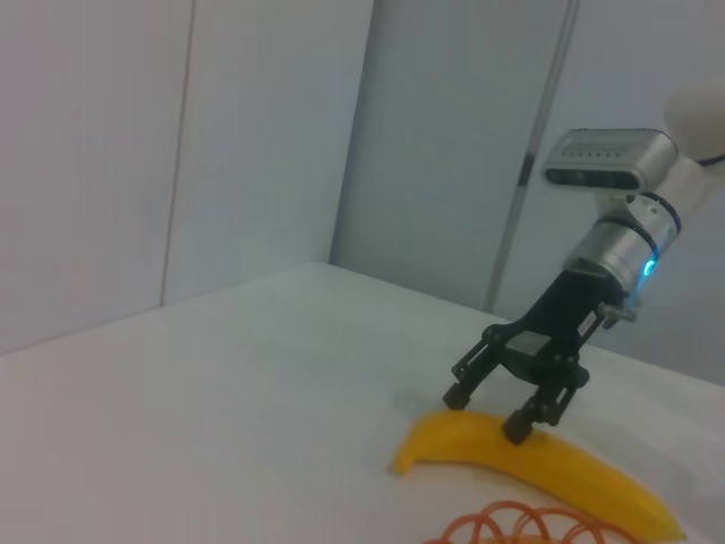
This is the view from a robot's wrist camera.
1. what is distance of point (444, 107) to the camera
84.6cm.
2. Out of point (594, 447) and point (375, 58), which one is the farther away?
Point (375, 58).
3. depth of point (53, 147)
49.2cm.
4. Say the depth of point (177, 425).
46.4cm.
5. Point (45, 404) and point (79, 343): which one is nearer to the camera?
Point (45, 404).
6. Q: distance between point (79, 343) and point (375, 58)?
51.7cm.
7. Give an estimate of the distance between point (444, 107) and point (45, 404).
57.6cm.
